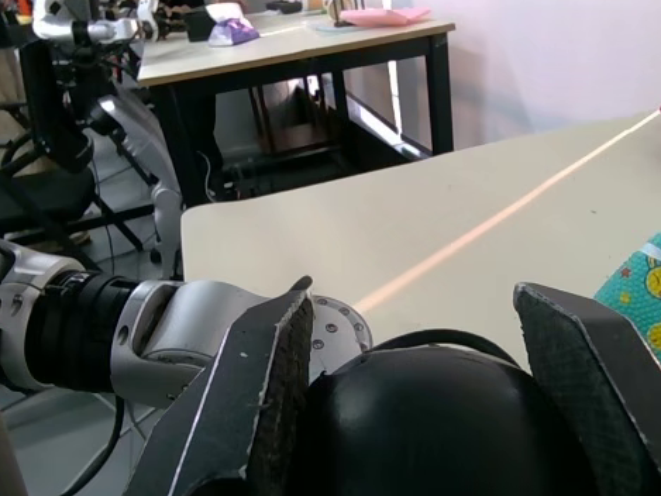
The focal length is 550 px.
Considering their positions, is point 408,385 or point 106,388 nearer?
point 408,385

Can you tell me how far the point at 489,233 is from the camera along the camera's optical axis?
542mm

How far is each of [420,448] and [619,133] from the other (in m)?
0.78

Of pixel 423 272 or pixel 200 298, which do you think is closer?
pixel 200 298

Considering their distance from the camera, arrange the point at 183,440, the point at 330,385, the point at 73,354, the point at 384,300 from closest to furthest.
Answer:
the point at 183,440, the point at 330,385, the point at 73,354, the point at 384,300

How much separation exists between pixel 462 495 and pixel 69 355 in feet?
0.84

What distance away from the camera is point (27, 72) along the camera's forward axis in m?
1.58

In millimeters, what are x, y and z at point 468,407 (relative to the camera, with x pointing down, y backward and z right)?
(21, -72, 18)

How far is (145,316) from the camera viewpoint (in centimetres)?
27.4

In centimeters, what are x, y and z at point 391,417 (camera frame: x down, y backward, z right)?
(2.2, -7.2, 0.8)

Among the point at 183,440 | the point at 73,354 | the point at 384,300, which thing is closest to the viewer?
the point at 183,440

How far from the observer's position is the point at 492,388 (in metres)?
0.07

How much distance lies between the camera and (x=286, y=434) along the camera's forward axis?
0.07 metres

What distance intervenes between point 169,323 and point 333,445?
21.9 centimetres

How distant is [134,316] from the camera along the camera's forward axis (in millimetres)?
270

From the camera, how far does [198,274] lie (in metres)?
0.57

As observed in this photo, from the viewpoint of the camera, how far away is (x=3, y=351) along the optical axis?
0.906ft

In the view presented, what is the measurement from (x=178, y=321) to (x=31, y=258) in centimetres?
9.4

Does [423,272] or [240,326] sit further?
[423,272]

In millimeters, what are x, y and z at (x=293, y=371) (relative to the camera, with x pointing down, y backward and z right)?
(18, -81, -5)

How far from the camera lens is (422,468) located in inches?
2.58
